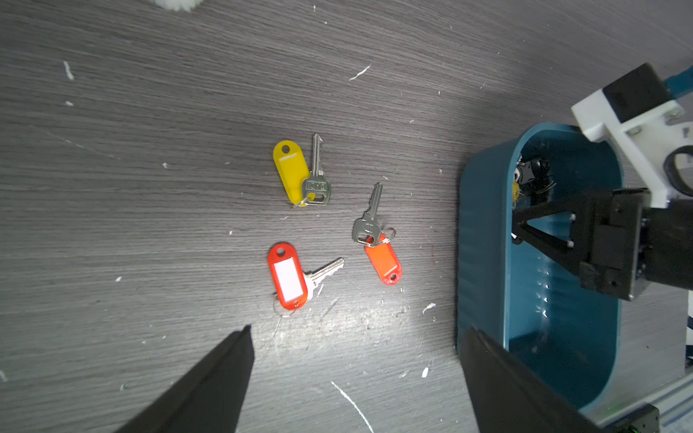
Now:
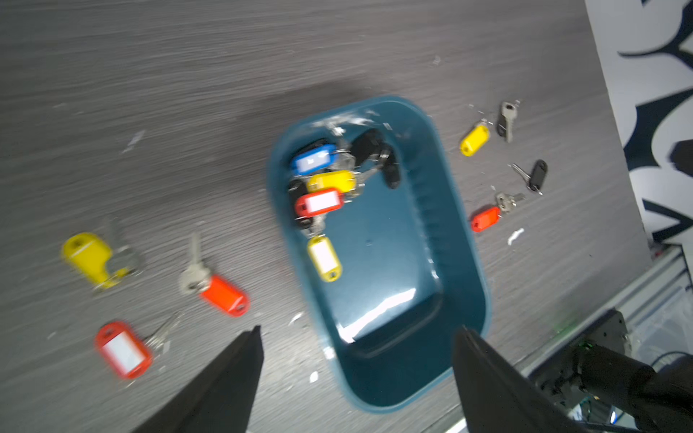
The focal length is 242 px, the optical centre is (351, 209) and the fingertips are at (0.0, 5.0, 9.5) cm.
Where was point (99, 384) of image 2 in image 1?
[255, 302]
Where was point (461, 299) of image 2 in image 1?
[570, 345]
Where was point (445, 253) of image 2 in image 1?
[567, 295]
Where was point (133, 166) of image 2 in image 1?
[350, 96]
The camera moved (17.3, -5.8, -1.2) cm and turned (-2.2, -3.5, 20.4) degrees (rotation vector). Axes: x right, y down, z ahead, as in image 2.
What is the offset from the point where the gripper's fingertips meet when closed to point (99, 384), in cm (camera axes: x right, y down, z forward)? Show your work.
Same point in image 1: (255, 302)
Lens distortion: small
Without the rotation = (255, 302) rotated by (2.2, 3.5, -20.4) degrees = (308, 314)
Shift in x = 308 - 99 = 209 px
Pixels from centre = 308 - 351 = -43 px
Depth = (focal length * move right - pixels from centre * move ahead) / shift = (242 * 17.3 - (-43) * (-1.2)) / 209 = (4186.6 - 51.6) / 209 = 4135 / 209 = 19.8 cm
Right of the camera ~ -20.7 cm
Down from the camera ~ 13.5 cm
From the fingertips = (right, down, depth) - fingertips = (-20.7, 13.5, 19.8) - (0.0, 5.0, 9.5) = (-20.7, 8.5, 10.3) cm
Between the fingers? no
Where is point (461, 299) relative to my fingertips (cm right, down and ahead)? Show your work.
Same point in image 1: (570, 345)
Lens distortion: small
Without the rotation = (570, 345) rotated by (2.2, 3.5, -20.4) degrees = (629, 251)
Shift in x = 629 - 461 = 168 px
Pixels from centre = 629 - 351 = 278 px
Depth = (focal length * move right - pixels from centre * move ahead) / shift = (242 * 17.3 - 278 * (-1.2)) / 168 = (4186.6 - (-333.6)) / 168 = 4520.2 / 168 = 26.9 cm
Right of the camera ~ 12.2 cm
Down from the camera ~ 9.3 cm
From the fingertips = (right, down, depth) - fingertips = (12.2, 9.3, 26.9) - (0.0, 5.0, 9.5) = (12.2, 4.3, 17.4) cm
Between the fingers? no
